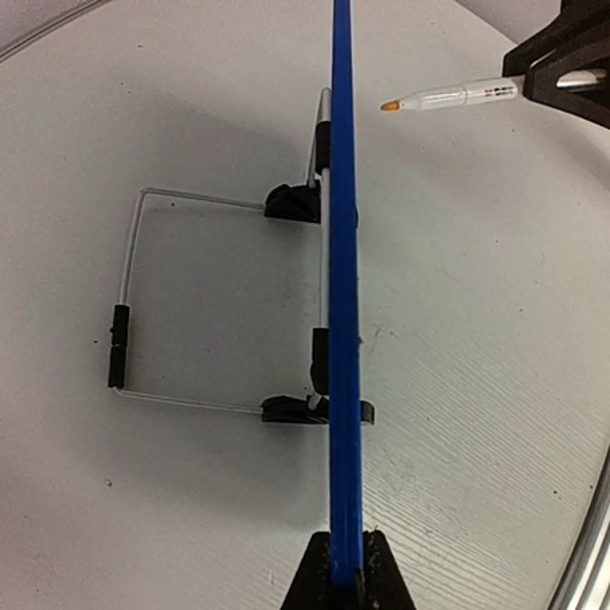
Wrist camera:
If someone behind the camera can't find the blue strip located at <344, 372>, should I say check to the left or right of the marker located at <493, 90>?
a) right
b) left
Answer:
b) left
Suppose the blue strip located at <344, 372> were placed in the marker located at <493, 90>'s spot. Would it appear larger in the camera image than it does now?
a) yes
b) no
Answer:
b) no
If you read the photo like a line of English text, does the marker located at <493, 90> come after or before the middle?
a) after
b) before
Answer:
a) after
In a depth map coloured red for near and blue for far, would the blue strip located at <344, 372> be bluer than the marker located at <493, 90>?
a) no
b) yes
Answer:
a) no
